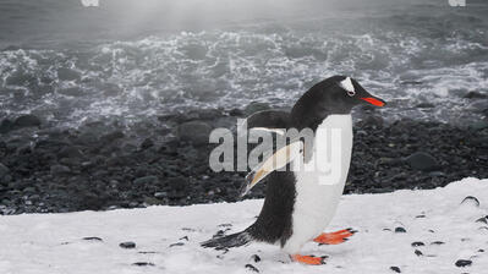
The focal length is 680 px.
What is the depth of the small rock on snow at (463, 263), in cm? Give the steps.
Edge pixels: (454, 263), (472, 263)
Actual size ≈ 10.4 cm
Size in pixels = 472 - 454 = 18 px
Distance = focal length * actual size / size in pixels = 680 * 10.4 / 18 = 392.9 cm
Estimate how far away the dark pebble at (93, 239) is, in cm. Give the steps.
Edge pixels: (82, 238), (102, 239)
Actual size ≈ 13.7 cm
Size in pixels = sqrt((102 - 82)^2 + (239 - 238)^2) = 20 px
Distance = focal length * actual size / size in pixels = 680 * 13.7 / 20 = 465.8 cm
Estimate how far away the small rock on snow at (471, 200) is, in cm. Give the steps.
Edge pixels: (461, 201), (480, 204)
Actual size ≈ 14.7 cm
Size in pixels = sqrt((480 - 461)^2 + (204 - 201)^2) = 19 px
Distance = focal length * actual size / size in pixels = 680 * 14.7 / 19 = 526.1 cm
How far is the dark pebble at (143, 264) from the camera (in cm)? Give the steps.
Edge pixels: (132, 264), (154, 264)
Actual size ≈ 13.8 cm
Size in pixels = 154 - 132 = 22 px
Distance = focal length * actual size / size in pixels = 680 * 13.8 / 22 = 426.5 cm
